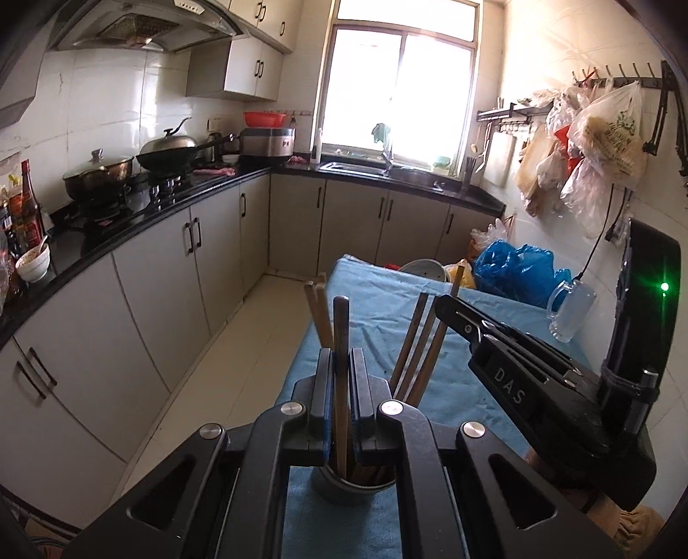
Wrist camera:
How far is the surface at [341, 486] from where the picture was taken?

0.16 meters.

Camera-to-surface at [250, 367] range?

1.18 meters.

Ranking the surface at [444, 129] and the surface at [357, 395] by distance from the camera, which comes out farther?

The surface at [444, 129].

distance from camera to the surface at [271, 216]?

1.64 meters.

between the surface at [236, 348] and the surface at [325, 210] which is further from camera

The surface at [325, 210].

